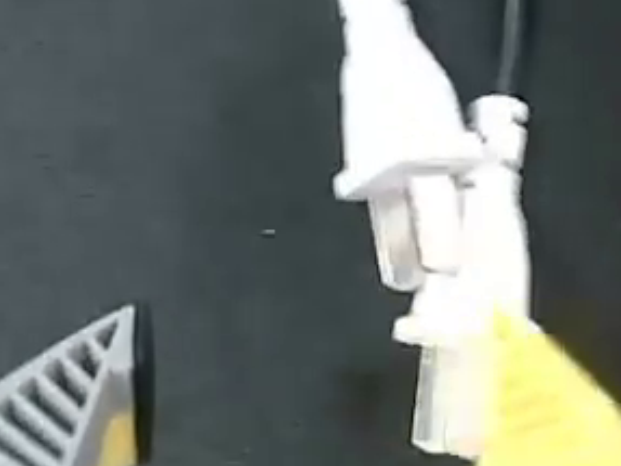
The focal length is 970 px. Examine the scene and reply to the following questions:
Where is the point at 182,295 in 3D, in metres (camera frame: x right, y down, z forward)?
(-0.025, 0.012, 0.189)

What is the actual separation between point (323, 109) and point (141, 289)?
50 millimetres

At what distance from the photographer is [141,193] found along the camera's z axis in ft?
0.633

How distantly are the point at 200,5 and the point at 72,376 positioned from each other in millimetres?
97

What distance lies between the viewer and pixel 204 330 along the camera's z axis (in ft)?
0.615

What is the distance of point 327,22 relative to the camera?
0.186 meters

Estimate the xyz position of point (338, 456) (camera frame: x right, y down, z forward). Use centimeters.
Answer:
(0.5, 4.0, 18.0)

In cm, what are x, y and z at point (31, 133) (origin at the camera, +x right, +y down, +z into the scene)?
(-5.8, -2.1, 19.7)

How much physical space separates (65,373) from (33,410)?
0.010 metres

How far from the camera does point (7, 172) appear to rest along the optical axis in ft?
0.648

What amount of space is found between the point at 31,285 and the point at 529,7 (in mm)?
110

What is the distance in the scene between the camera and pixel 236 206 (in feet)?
0.619

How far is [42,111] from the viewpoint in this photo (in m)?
0.197

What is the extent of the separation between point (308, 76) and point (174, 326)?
0.179 ft

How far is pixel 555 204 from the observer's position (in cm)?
17.7

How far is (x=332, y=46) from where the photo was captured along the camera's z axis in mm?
186

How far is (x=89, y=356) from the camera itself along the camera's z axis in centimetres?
12.5

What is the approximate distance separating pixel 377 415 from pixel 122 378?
0.069m
